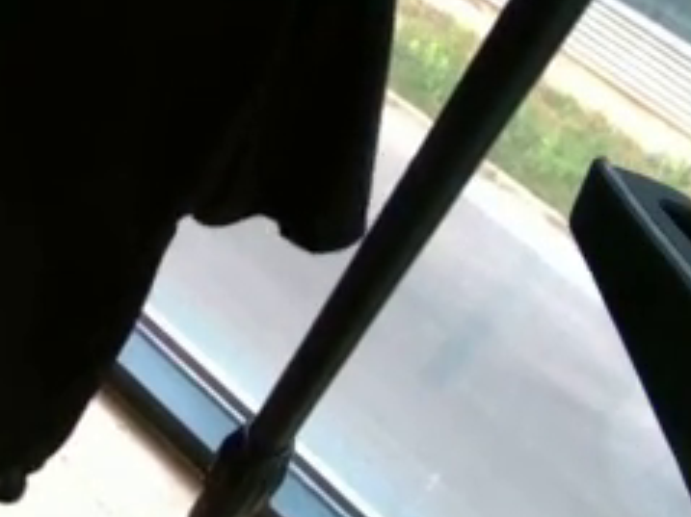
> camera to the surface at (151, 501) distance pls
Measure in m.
About 1.253 metres.
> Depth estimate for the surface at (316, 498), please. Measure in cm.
About 132.6 centimetres.
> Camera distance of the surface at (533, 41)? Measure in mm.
About 281 millimetres.
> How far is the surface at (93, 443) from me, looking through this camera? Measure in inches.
About 50.1 inches.
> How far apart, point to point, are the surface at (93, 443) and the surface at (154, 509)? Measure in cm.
About 12.6 centimetres.
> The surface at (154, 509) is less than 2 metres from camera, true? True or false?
True.
